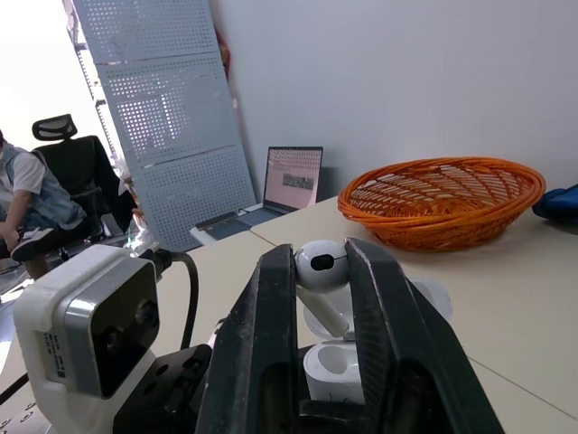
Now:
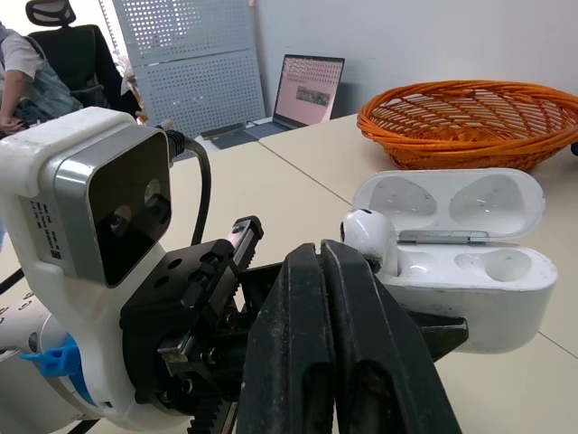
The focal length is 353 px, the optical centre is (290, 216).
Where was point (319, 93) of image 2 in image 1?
[303, 178]
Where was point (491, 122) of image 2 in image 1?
[460, 192]
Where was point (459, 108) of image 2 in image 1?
[429, 182]
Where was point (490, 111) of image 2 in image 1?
[457, 183]
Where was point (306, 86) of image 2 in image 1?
[291, 173]
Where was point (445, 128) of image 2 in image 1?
[420, 202]
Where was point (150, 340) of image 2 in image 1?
out of view
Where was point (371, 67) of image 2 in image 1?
[347, 152]
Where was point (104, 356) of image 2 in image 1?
out of view
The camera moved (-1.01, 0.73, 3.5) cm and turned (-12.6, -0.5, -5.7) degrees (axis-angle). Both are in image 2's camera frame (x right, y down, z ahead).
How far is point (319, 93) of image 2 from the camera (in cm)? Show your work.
Match in image 1: (303, 178)
Lens distortion: small
Without the rotation = (303, 178) rotated by (12.6, 0.5, 5.7) degrees = (315, 98)
Shift in y = 98 - 93 = 5 px, too small to triangulate
Depth ~ 102.5 cm
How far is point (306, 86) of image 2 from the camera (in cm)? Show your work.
Match in image 1: (291, 173)
Lens distortion: small
Without the rotation = (291, 173) rotated by (12.6, 0.5, 5.7) degrees = (303, 91)
Shift in y = 91 - 86 = 5 px, too small to triangulate
Depth ~ 107.9 cm
